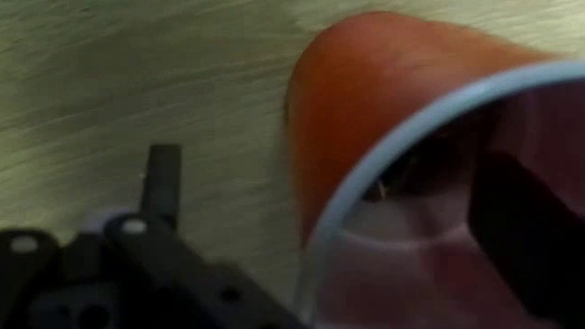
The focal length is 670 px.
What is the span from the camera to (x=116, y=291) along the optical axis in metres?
0.11

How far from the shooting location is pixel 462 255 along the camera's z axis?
23.5 cm

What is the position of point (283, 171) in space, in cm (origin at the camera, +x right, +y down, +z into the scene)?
(-0.4, 0.3, 25.8)

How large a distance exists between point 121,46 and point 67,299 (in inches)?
5.36

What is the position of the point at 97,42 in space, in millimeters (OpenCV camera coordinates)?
(-68, -43, 225)

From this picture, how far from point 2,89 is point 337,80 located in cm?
12.5

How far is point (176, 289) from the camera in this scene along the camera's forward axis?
9.7 centimetres

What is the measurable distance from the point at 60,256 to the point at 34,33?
0.13 metres

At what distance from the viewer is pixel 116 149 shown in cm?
24.4

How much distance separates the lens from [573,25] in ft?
0.83

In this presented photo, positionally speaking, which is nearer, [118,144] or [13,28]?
[13,28]

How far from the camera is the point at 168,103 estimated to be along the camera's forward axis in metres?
0.24

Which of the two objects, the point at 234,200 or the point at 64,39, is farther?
the point at 234,200

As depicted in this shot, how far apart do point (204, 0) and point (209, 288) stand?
0.490 ft

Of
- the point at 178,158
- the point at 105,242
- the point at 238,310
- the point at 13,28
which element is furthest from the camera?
the point at 13,28

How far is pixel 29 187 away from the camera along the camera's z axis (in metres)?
0.24

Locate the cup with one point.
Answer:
(378,82)

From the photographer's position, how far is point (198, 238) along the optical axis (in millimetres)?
265
